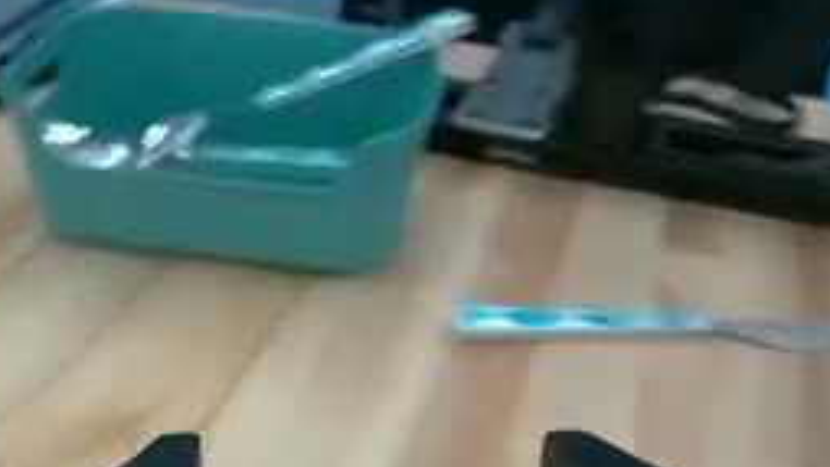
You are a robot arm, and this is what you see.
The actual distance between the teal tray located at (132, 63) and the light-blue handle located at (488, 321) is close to 9.8 inches.
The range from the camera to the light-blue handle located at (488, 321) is 18.6 inches.
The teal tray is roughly 7.6 inches across.
